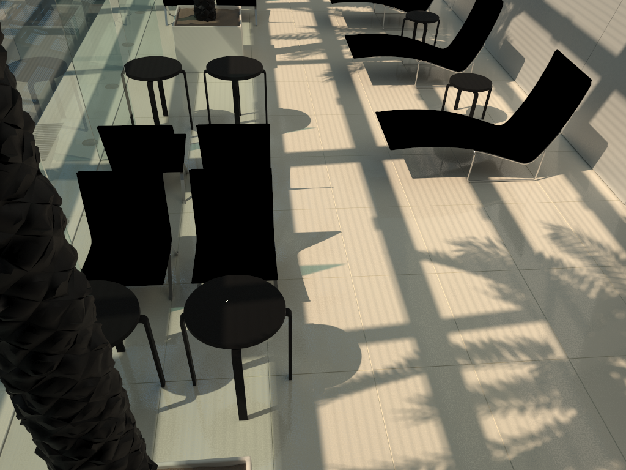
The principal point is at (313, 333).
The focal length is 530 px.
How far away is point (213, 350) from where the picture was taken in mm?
4329

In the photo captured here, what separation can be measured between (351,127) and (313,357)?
409cm

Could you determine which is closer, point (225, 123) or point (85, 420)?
point (85, 420)

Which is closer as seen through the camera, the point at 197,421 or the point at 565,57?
the point at 197,421

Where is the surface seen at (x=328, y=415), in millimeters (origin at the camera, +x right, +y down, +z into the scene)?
(115, 597, 3932)

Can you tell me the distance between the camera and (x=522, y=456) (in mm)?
3744

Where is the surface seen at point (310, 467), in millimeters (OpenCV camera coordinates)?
(-19, 906, 3635)

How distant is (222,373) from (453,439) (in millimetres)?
1806

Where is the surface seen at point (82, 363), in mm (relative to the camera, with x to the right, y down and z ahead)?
(-520, 65, 1201)

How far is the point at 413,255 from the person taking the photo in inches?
207

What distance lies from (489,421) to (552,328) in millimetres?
1244

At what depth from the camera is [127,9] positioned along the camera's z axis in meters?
7.67

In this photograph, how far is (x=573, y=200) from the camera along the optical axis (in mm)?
6048

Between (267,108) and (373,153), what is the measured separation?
1.82 meters

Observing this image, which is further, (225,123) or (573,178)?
(225,123)

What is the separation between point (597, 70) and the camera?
663cm

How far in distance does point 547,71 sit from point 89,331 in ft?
22.1

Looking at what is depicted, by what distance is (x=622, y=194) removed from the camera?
6.05 meters

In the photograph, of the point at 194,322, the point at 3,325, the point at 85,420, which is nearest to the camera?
the point at 3,325

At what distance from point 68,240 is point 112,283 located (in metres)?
0.45

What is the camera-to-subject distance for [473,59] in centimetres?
782

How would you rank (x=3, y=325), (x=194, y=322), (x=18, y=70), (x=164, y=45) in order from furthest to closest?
(x=164, y=45)
(x=18, y=70)
(x=194, y=322)
(x=3, y=325)

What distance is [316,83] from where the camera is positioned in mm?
8060
